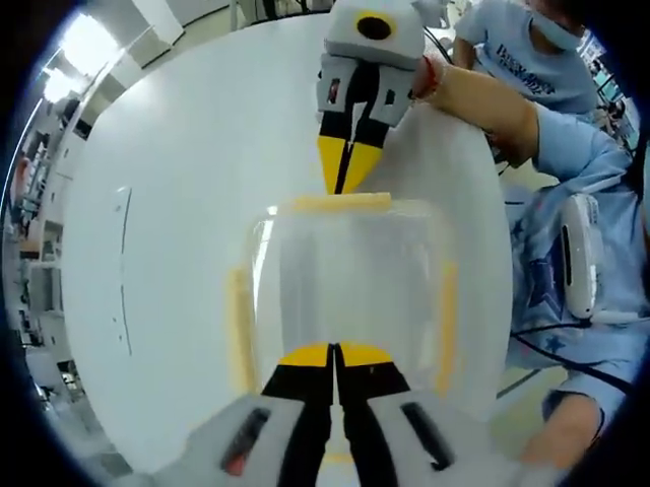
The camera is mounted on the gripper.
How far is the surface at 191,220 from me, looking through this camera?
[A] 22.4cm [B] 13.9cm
A
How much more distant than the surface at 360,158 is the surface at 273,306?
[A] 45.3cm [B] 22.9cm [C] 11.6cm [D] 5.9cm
D
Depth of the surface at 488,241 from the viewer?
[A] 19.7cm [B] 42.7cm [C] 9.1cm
A
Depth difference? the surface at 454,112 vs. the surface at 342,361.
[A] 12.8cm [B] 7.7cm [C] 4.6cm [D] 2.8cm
A
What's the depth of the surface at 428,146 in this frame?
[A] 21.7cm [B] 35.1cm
A
